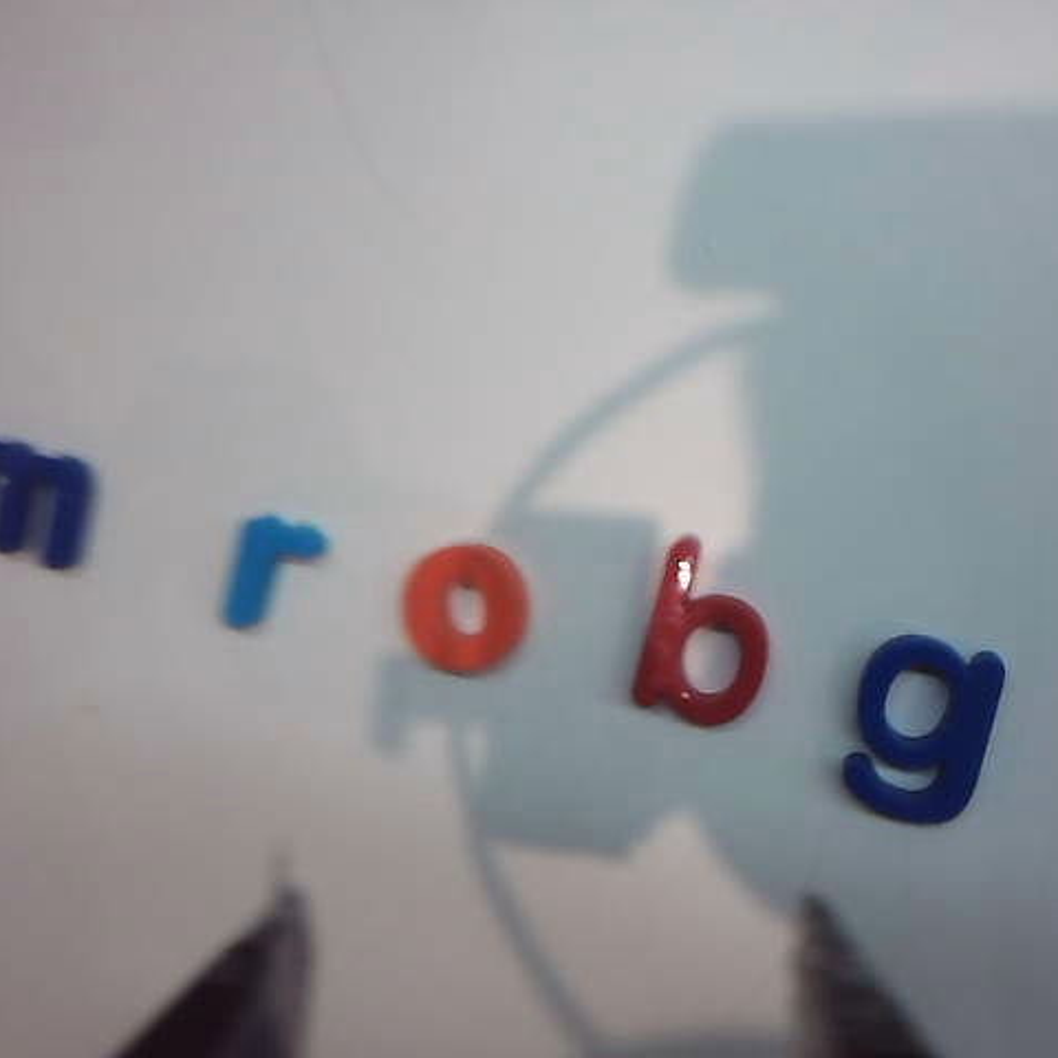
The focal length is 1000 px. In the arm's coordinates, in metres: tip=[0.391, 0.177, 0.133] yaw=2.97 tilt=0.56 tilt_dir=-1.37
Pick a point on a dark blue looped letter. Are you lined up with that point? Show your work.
Dark blue looped letter: pixel (953, 748)
Spot straight below the gripper: (708, 712)
Offset right in the picture ≈ 0.043 m
Offset up in the picture ≈ -0.003 m
Picture right, in the arm's axes = (cos(yaw), sin(yaw)) = (cos(2.97), sin(2.97)) = (-0.985, 0.171)
Picture up, in the arm's axes = (-sin(yaw), cos(yaw)) = (-0.171, -0.985)
Move = offset right × picture right + offset up × picture up = 0.043 × (-0.985, 0.171) + (-0.003) × (-0.171, -0.985) = (-0.042, 0.010) m
New position = tip + move = (0.391, 0.177) + (-0.042, 0.010) = (0.349, 0.187) m
Length of the move = √((-0.042)² + 0.010²) = 0.043 m
Lined up (within 0.02 m)? 0.043 ≥ 0.02, so no
